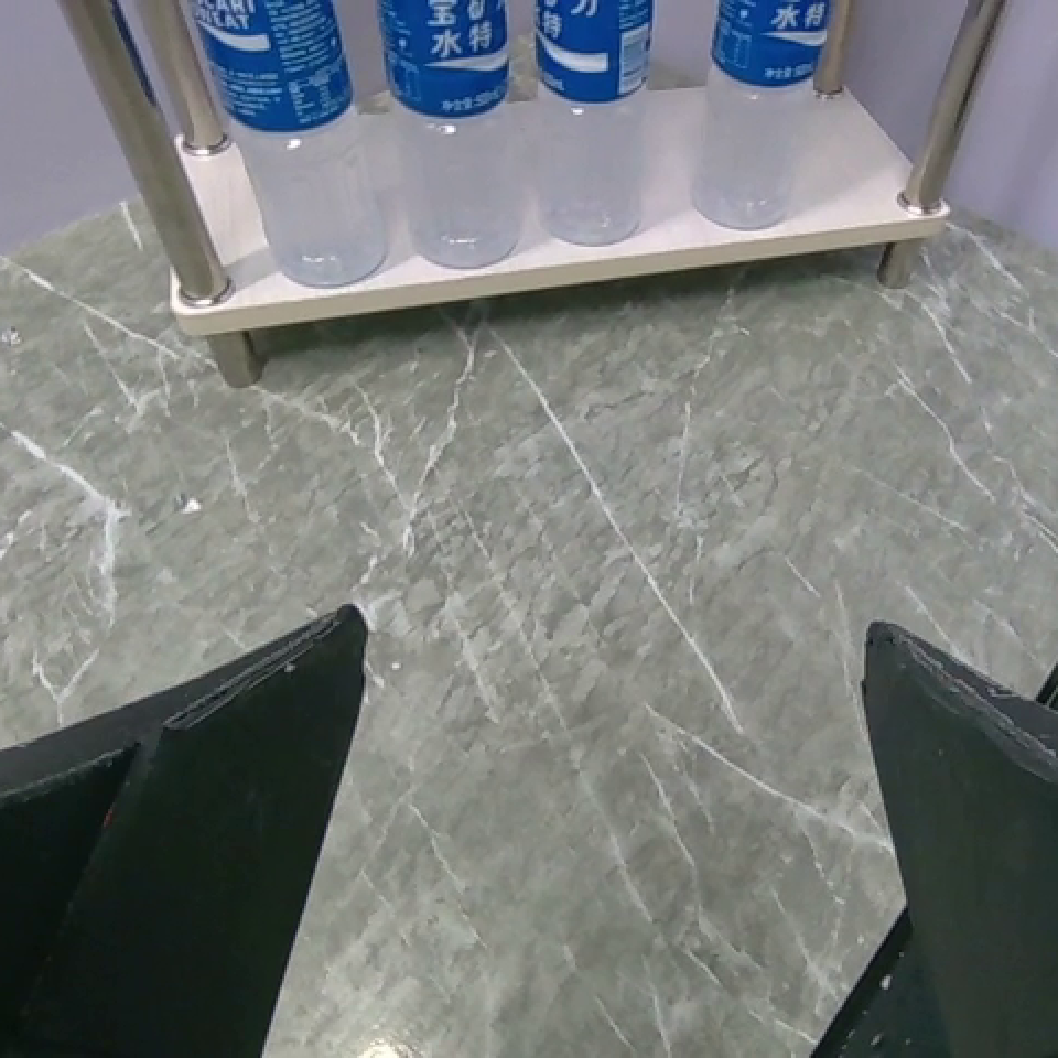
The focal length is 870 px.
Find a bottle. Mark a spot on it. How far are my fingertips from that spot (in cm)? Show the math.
Where the fingertips would meet: at (613, 637), depth ~ 14.9 cm
Bottle: at (276, 49), depth ~ 39.4 cm
Ahead = object depth - fingertip depth = 39.4 - 14.9 = 24.5 cm
Right of the fingertips ~ -16.5 cm
Down from the fingertips ~ -24.1 cm
Distance = sqrt(ahead**2 + right**2 + down**2) = sqrt(24.5**2 + (-16.5)**2 + (-24.1)**2) = 38.1 cm
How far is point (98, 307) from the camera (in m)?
0.568
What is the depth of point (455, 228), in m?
0.500
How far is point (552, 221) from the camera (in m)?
0.538
